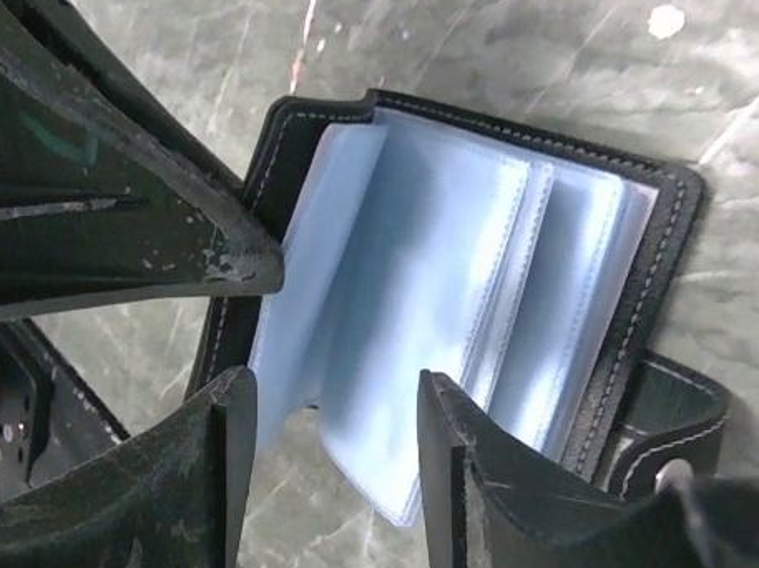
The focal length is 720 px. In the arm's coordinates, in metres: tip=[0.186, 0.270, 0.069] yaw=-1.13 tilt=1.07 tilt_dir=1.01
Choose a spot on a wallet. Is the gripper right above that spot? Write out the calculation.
Wallet: at (480, 233)
Spot straight below the gripper: (503, 360)
Gap right in the picture ≈ 0.009 m, ignoring height (the point only appears left of the landing spot because of the viewpoint)
Gap up in the picture ≈ 0.032 m
Picture right, in the arm's axes = (cos(yaw), sin(yaw)) = (cos(-1.13), sin(-1.13)) = (0.427, -0.904)
Picture up, in the arm's axes = (-sin(yaw), cos(yaw)) = (0.904, 0.427)
Move = gap right × picture right + gap up × picture up = 0.009 × (0.427, -0.904) + 0.032 × (0.904, 0.427) = (0.033, 0.006) m
Target = tip + move = (0.186, 0.270) + (0.033, 0.006) = (0.219, 0.276) m
Distance to move = √(0.033² + 0.006²) = 0.034 m
Lined up (within 0.02 m)? 0.034 ≥ 0.02, so no
